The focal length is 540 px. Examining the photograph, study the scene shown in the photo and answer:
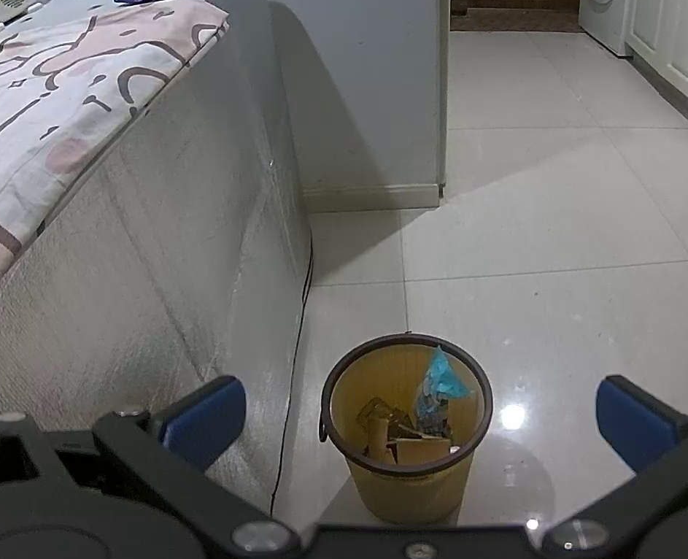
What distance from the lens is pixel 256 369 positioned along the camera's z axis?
0.88 metres

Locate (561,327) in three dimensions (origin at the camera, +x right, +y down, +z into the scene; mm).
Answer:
(484, 112, 1147)

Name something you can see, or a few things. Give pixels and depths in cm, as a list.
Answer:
- light-blue wrapper (440, 382): 79.7 cm
- yellow bin (407, 441): 73.8 cm

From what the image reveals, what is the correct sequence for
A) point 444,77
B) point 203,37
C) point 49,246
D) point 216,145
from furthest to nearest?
point 444,77, point 216,145, point 203,37, point 49,246

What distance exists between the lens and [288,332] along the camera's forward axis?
108.8cm

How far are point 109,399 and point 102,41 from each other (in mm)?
455

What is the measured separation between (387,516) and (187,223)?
0.58 m

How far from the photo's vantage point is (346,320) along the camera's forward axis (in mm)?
1241

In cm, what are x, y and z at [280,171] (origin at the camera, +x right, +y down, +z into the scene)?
(-13.4, -22.1, 110.8)

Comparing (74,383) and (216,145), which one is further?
(216,145)

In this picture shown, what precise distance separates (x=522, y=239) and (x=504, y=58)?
142.9 centimetres

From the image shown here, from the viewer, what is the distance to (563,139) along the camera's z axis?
1762 millimetres

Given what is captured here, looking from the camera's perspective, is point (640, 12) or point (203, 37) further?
point (640, 12)

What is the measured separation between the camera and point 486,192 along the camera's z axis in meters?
1.56

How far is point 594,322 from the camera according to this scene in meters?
1.14

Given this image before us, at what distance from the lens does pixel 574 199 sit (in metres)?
1.49

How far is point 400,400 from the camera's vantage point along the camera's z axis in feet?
2.93

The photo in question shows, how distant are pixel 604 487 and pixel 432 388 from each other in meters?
0.39
